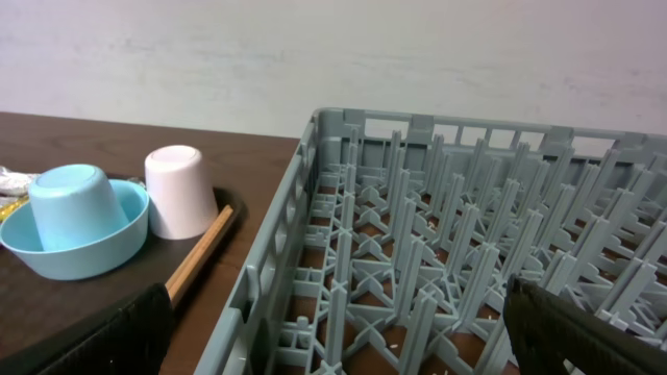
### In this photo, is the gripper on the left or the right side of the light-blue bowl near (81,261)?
Right

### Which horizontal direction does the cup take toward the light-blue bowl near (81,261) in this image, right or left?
Left

